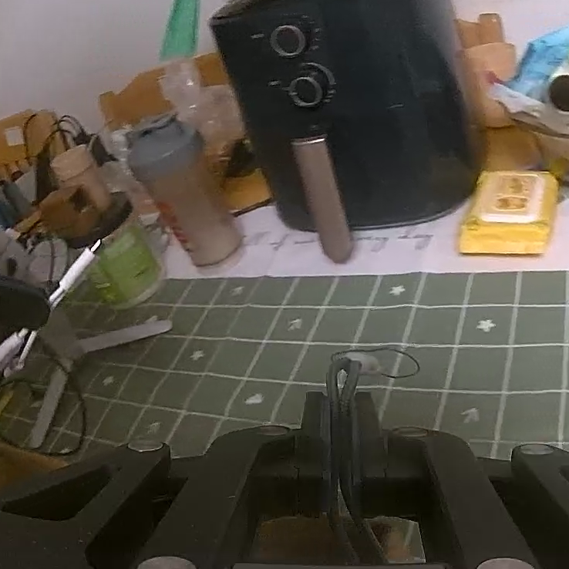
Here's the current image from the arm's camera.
**Question:** Put a dot at the midpoint of the shaker bottle at (168,151) and the black air fryer: is the black air fryer to the dot's left or right?
**Answer:** Right

**Question:** To push the black air fryer away from the shaker bottle at (168,151), should I put my hand on the right or left side of the black air fryer, as seen from the camera?
**Answer:** Left

